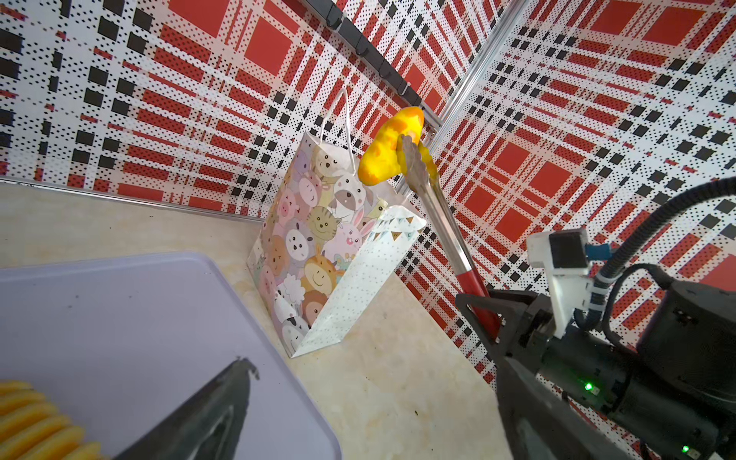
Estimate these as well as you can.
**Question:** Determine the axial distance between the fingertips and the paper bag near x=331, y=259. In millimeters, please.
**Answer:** 246 mm

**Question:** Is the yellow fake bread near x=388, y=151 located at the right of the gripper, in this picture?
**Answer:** yes

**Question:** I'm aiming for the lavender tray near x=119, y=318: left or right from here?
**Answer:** left

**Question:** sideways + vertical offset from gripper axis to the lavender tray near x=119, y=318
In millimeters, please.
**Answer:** 297 mm to the left and 139 mm down

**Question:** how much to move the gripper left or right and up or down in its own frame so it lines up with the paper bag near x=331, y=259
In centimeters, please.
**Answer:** 5.6 cm to the left and 11.3 cm down

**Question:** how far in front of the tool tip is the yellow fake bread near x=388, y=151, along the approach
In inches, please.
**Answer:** 10.9 in

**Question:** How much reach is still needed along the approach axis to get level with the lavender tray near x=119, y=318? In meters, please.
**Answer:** 0.170 m

